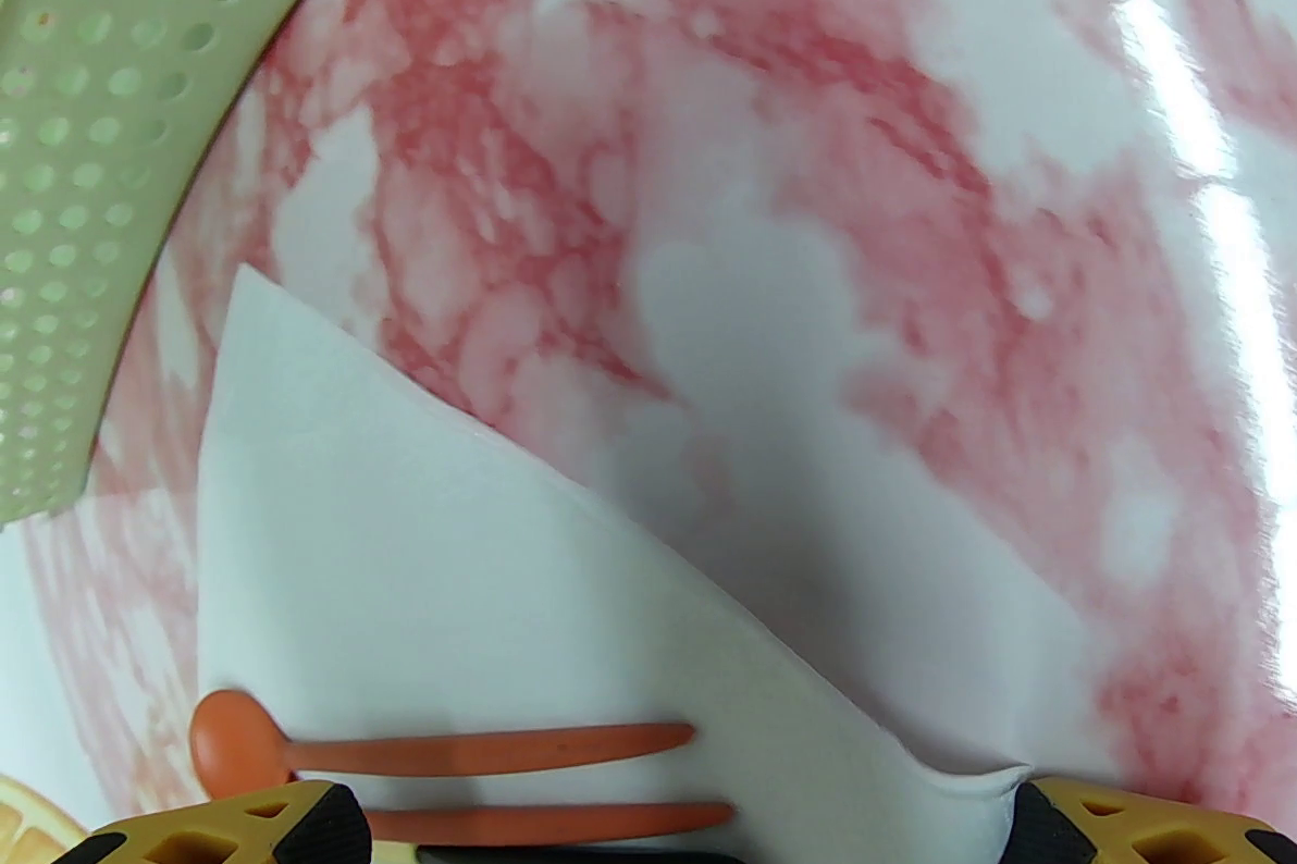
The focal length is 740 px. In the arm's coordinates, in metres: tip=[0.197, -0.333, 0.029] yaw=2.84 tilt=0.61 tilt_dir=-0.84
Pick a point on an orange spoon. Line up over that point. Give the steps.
Orange spoon: pixel (436, 753)
Going straight down, the gripper lands at: (712, 742)
Gap right in the image: about -0.060 m
Gap up in the image: about -0.021 m
Image right, in the arm's axes = (cos(yaw), sin(yaw)) = (cos(2.84), sin(2.84)) = (-0.955, 0.297)
Image up, in the arm's axes = (-sin(yaw), cos(yaw)) = (-0.297, -0.955)
Move = gap right * image right + gap up * image up = -0.060 * (-0.955, 0.297) + (-0.021) * (-0.297, -0.955) = (0.064, 0.002) m
Goal = tip + move = (0.197, -0.333) + (0.064, 0.002) = (0.261, -0.331) m
Length of the move = sqrt(0.064^2 + 0.002^2) = 0.064 m
Lined up before moving (within 0.02 m)? 0.064 >= 0.02, so no
